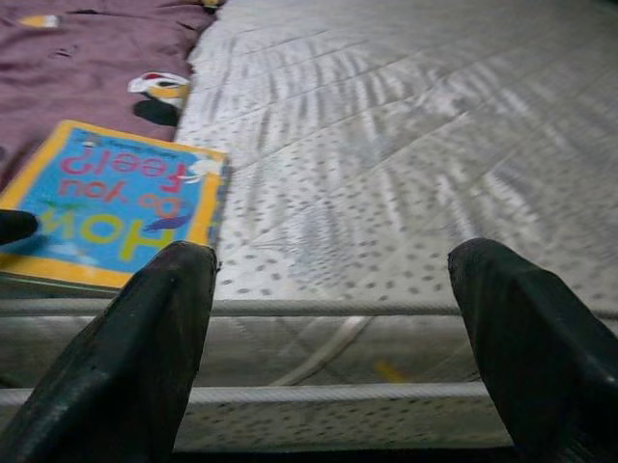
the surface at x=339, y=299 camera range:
30.7 centimetres
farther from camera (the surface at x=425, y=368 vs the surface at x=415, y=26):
The surface at x=415, y=26
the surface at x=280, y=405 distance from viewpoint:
30.9 centimetres
